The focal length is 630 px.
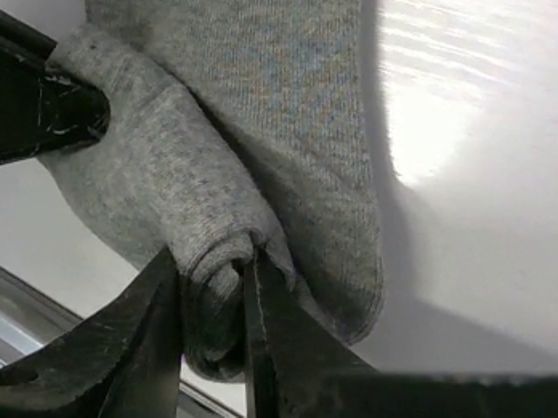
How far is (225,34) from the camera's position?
0.151 meters

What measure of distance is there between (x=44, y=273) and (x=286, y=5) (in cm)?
12.4

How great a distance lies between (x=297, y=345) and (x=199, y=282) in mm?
48

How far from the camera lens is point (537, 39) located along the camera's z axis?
0.126 meters

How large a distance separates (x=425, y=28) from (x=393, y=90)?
15 mm

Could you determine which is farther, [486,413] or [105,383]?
[105,383]

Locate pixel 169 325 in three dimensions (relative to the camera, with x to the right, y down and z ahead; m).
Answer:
(-0.021, 0.022, 0.120)

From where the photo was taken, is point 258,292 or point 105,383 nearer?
point 105,383

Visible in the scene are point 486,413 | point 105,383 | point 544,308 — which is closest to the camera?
point 486,413

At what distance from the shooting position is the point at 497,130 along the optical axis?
0.133 meters

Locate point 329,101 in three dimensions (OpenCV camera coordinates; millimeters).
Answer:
(11, -24, 143)

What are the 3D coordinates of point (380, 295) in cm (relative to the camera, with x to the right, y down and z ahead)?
(2.3, 2.0, 14.9)

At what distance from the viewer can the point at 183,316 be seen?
138mm

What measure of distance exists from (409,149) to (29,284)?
141 millimetres

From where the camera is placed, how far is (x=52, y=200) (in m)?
0.201

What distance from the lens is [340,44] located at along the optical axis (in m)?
0.141

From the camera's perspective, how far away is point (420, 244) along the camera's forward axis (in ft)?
0.477

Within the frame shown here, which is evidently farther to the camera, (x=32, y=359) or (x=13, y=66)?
(x=13, y=66)

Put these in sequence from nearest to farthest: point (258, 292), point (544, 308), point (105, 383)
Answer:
point (105, 383) → point (258, 292) → point (544, 308)

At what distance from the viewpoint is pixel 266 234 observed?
13.9cm

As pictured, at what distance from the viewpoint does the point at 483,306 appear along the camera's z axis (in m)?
0.141

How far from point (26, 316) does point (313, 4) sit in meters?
0.147

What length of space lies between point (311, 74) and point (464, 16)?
0.113 ft
